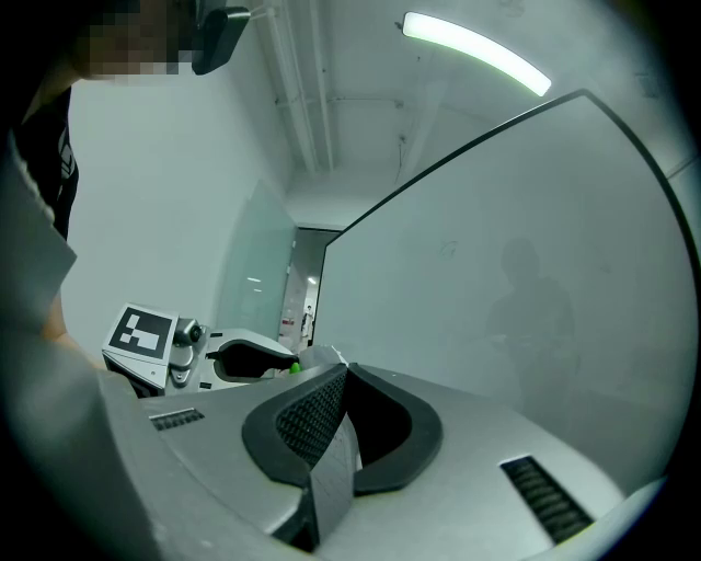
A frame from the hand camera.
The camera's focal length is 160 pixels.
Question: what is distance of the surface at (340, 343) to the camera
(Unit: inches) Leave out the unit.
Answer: 23.8

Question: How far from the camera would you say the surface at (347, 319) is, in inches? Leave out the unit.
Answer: 23.6

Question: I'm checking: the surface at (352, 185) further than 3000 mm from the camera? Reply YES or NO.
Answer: NO.

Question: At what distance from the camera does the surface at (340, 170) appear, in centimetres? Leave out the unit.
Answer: 226.5

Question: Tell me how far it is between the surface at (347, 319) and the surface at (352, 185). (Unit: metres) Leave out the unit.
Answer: 2.171

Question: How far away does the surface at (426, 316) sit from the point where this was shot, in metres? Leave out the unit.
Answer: 0.329

